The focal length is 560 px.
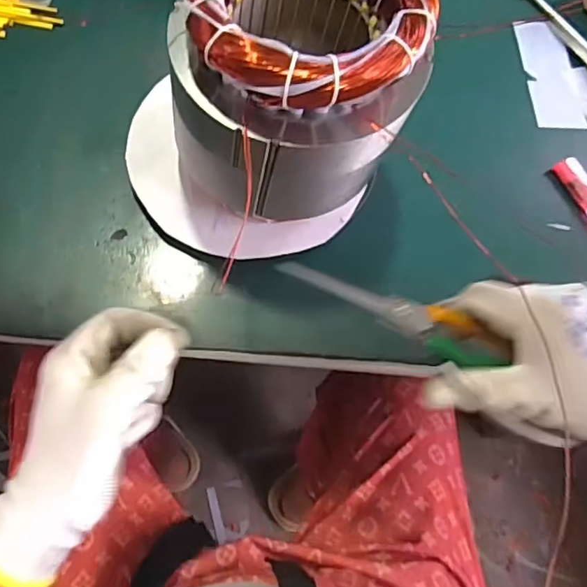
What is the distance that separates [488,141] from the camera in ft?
1.722

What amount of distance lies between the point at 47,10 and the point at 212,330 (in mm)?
340

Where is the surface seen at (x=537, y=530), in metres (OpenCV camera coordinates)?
(0.432, 0.421, 1.196)

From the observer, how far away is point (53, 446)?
29.7 centimetres

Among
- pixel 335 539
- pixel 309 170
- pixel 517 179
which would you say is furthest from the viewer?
pixel 335 539

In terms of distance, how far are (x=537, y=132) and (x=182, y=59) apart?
346 mm

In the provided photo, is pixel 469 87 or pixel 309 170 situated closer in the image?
pixel 309 170

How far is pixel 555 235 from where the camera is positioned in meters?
0.510

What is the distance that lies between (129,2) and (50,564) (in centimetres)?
44.6

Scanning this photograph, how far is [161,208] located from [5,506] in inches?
8.74

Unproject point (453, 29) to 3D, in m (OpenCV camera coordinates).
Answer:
(0.156, -0.267, 0.553)

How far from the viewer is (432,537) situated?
0.597 meters

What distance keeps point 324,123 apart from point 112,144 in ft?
0.658

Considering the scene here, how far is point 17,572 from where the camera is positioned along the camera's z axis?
0.969 feet

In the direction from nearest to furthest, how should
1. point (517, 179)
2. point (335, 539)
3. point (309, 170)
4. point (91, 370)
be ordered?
point (91, 370), point (309, 170), point (517, 179), point (335, 539)

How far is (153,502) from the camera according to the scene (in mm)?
607

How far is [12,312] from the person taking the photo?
0.397m

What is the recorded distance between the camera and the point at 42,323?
403mm

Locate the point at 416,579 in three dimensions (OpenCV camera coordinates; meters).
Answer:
(0.102, 0.249, 0.570)

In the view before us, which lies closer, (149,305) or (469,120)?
(149,305)

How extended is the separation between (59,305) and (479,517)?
40.41 inches

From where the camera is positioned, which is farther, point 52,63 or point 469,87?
point 469,87

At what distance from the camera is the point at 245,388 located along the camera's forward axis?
1.145 meters
